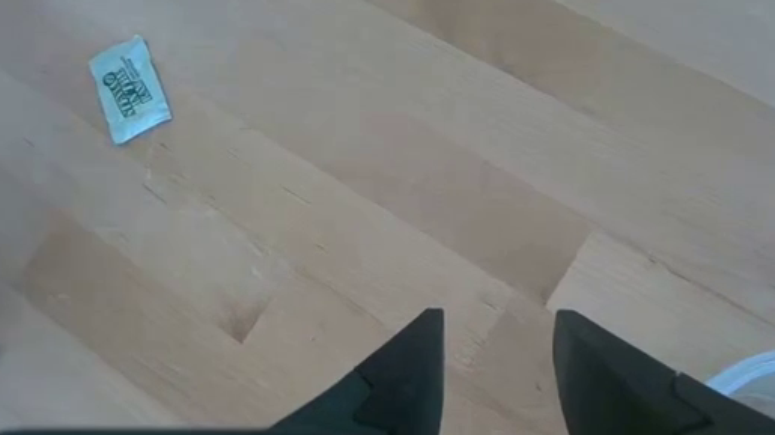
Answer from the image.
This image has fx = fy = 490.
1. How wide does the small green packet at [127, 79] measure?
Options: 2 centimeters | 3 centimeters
3 centimeters
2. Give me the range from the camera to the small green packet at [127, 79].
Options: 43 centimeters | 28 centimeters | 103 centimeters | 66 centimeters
28 centimeters
